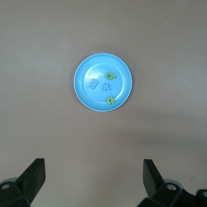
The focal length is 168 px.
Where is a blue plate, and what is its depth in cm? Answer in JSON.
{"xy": [89, 69], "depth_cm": 58.3}
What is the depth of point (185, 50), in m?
0.584
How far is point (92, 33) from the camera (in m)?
0.578
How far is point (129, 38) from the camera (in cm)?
58.0
